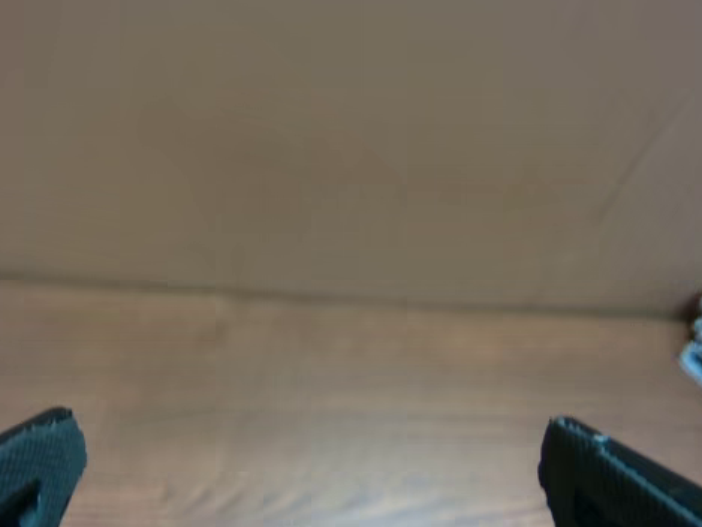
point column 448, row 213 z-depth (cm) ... 54
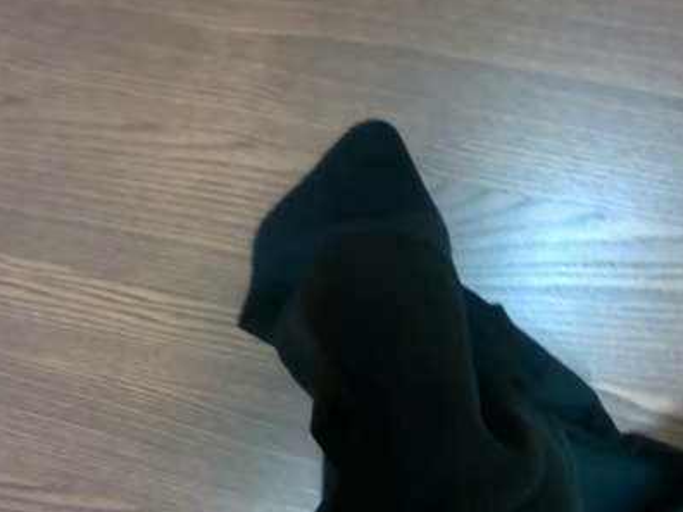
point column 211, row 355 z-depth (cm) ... 42
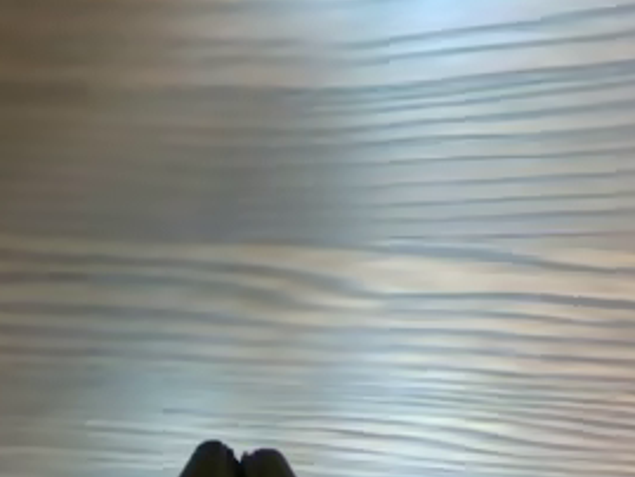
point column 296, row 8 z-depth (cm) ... 18
